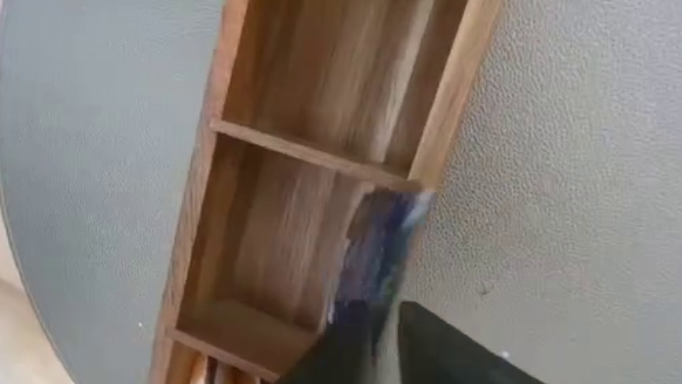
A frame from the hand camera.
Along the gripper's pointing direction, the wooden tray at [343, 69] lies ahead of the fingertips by 8.9 cm.
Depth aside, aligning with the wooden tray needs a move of 1.1 cm left and 5.8 cm up.
